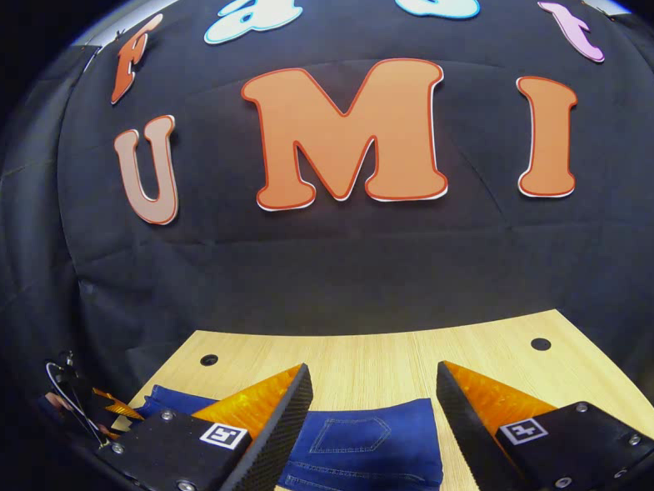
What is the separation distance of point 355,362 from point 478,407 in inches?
20.49

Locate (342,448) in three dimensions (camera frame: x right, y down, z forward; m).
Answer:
(0.008, 0.372, 0.317)

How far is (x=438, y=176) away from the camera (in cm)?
48.4

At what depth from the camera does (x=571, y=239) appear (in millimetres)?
459

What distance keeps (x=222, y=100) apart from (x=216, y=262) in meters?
0.436

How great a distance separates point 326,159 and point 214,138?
266 millimetres

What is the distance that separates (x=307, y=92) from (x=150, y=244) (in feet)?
1.955

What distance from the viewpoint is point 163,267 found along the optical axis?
66.4 cm

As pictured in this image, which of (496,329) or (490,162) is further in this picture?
(496,329)

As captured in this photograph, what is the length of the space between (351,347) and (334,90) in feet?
2.157

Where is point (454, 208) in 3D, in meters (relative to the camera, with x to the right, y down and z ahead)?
(0.260, -0.088, 0.504)

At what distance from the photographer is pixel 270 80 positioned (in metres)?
0.463

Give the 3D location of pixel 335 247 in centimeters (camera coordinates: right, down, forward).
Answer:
(1.8, 0.4, 58.1)

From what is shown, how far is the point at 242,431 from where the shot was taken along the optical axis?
0.075 metres

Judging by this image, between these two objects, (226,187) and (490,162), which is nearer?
(490,162)

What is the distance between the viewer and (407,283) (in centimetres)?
58.5

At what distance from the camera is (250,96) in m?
0.479

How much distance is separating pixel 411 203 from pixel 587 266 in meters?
0.554

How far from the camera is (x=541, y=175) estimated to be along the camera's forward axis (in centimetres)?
42.9

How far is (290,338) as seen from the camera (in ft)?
2.255
